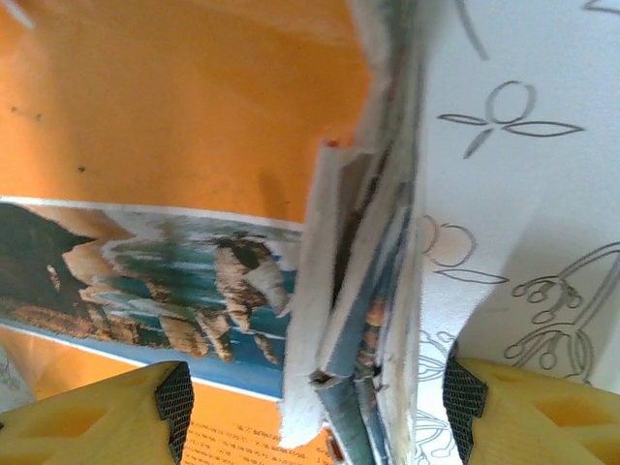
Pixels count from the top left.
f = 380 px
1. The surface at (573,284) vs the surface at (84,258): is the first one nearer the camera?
Yep.
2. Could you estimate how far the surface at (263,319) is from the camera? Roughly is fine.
9 centimeters.
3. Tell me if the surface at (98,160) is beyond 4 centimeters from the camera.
Yep.
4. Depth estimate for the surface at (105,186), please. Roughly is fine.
9 centimeters.
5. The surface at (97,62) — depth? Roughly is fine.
7 centimeters.
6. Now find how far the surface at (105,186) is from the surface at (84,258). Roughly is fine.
3 centimeters.
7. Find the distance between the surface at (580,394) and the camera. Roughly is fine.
7 centimeters.
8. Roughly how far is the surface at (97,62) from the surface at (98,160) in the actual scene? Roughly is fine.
2 centimeters.
